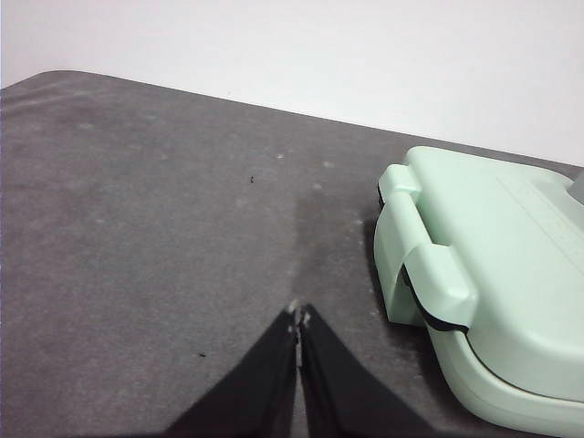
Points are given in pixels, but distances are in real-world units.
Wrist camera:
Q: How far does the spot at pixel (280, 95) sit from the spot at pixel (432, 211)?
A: 46 cm
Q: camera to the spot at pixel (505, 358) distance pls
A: 20 cm
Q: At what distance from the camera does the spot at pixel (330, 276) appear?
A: 34 cm
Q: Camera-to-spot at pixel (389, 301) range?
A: 30 cm
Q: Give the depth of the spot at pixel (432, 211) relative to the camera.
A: 30 cm
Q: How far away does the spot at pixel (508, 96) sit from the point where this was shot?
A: 69 cm
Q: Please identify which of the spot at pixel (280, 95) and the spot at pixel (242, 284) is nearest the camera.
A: the spot at pixel (242, 284)
